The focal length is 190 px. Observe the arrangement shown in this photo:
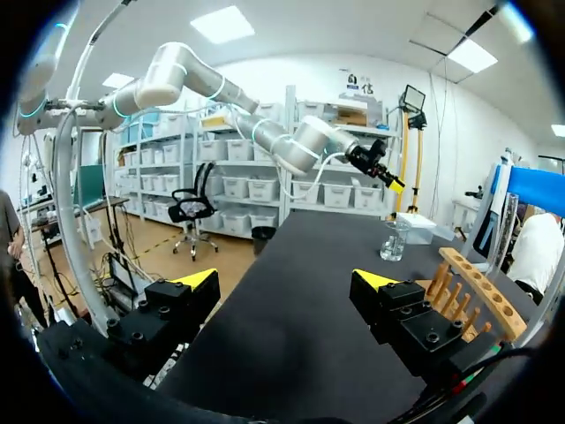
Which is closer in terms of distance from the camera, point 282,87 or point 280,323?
point 280,323

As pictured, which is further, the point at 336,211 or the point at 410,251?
the point at 336,211

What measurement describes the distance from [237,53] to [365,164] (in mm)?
2779

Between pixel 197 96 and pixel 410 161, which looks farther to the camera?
pixel 197 96

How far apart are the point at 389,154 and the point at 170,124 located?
275.4 cm

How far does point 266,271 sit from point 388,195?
2139mm

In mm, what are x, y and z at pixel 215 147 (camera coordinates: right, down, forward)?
(-793, -671, 1936)

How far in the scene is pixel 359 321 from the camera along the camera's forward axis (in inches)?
8.28

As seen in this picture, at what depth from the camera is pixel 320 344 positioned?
0.581 ft

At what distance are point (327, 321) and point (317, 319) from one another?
0.051ft

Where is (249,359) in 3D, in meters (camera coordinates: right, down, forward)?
(-0.040, 0.170, 0.151)

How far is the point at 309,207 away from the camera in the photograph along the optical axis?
6.292 ft

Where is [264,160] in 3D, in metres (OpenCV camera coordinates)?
(-0.227, -0.486, 1.921)

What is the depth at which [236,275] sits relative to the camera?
1.52 meters

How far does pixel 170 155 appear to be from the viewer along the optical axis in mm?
2182

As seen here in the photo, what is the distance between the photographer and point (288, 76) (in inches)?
82.68

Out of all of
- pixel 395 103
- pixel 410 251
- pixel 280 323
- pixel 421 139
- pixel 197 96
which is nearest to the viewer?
pixel 280 323

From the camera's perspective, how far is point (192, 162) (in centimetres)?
231.7

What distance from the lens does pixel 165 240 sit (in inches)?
78.90

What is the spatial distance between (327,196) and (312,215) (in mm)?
1123

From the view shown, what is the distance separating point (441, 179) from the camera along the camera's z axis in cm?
191.3

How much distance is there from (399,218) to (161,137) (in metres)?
2.95

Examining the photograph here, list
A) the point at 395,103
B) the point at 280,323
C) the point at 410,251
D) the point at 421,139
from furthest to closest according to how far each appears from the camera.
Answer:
the point at 395,103, the point at 421,139, the point at 410,251, the point at 280,323
